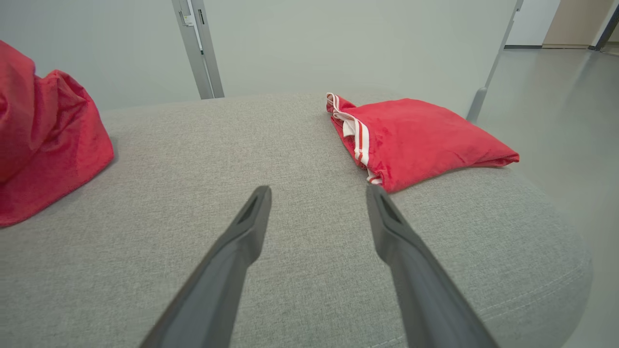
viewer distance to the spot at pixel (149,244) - 20.2cm
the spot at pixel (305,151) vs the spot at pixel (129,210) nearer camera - the spot at pixel (129,210)
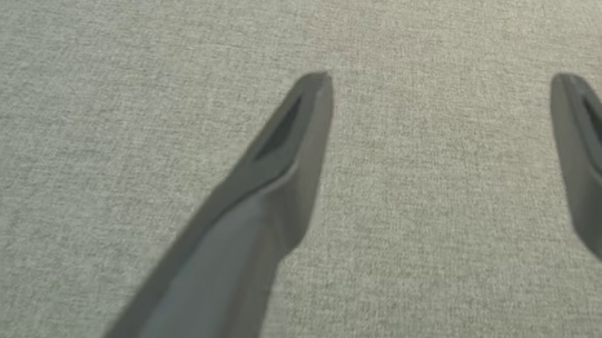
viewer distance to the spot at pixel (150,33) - 24.1cm
